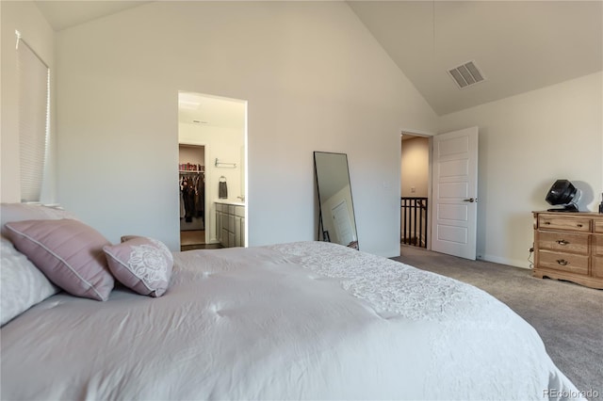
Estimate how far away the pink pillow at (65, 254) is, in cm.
94.0
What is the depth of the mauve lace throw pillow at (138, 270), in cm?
98.3
